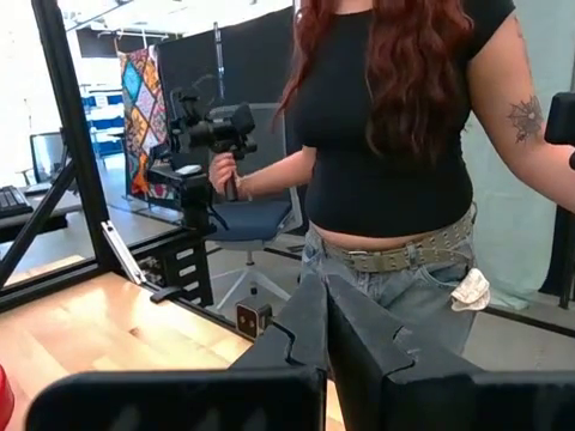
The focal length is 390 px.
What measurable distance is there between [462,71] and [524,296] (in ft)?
6.161

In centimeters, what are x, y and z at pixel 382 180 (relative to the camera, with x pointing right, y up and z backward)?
(15.6, 5.8, -63.6)

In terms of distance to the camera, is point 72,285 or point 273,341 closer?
point 273,341

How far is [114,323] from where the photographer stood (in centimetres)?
59.7

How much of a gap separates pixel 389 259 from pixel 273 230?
1.379m

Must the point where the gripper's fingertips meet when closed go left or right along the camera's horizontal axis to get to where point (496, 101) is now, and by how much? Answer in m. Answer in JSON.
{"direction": "right", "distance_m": 0.291}

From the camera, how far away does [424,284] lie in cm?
66.0

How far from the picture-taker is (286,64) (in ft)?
9.280

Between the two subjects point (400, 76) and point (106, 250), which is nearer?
point (400, 76)

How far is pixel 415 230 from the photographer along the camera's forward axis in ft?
2.112

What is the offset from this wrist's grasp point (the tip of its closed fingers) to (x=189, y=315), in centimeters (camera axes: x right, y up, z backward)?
(-16.3, -13.7, -49.6)

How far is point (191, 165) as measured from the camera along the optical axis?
0.968 metres

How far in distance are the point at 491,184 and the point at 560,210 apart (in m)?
0.327

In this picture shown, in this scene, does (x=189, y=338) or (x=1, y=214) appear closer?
(x=189, y=338)

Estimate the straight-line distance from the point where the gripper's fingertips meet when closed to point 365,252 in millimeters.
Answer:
579

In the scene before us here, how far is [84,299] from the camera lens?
684 millimetres

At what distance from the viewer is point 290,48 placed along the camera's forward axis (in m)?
2.770

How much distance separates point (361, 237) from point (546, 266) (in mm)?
1729

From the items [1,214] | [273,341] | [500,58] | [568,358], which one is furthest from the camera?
[568,358]

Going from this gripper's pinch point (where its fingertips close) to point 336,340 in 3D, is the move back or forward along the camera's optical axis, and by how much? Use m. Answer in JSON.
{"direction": "back", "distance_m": 0.023}

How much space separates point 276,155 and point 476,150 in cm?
109.5

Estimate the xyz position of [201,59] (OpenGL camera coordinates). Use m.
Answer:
(-0.767, 1.395, -3.462)

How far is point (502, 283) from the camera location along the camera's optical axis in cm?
207.9

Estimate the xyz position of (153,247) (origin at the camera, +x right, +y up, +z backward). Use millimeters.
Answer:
(-302, -72, -873)

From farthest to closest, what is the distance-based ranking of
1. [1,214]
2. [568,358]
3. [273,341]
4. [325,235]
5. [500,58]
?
[568,358] > [1,214] > [325,235] > [500,58] > [273,341]

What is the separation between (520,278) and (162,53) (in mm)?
3629

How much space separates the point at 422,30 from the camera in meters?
0.540
